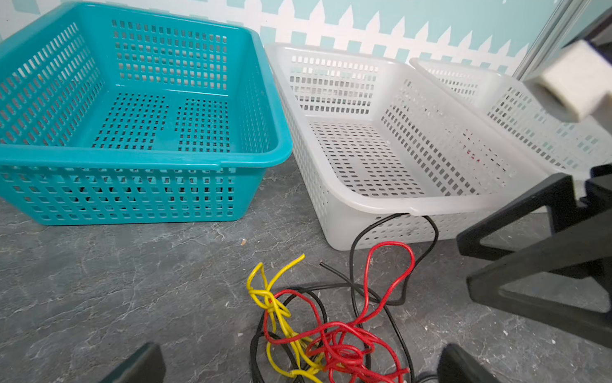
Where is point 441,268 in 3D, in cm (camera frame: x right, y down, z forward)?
(15.6, 8.4, 32.3)

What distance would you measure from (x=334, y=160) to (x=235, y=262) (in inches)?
8.66

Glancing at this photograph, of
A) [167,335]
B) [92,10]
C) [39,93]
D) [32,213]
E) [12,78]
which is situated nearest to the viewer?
[167,335]

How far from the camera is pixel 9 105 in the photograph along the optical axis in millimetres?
247

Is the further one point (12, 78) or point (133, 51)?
point (133, 51)

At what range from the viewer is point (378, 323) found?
25.7 cm

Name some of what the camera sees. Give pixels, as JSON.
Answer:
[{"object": "cables", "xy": [343, 352]}]

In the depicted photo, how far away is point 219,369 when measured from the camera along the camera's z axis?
202 millimetres

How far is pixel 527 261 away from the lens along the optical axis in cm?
14.5

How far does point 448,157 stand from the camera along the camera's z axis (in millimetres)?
406

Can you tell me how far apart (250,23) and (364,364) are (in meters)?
0.52

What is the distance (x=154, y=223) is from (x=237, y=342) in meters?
0.15

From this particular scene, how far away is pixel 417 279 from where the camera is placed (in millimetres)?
304

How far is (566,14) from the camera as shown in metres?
0.65

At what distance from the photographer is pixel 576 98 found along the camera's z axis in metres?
0.14

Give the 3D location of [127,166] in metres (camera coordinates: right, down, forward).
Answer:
(-0.123, -0.016, 0.188)

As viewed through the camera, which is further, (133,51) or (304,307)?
(133,51)

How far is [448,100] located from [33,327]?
0.52 m
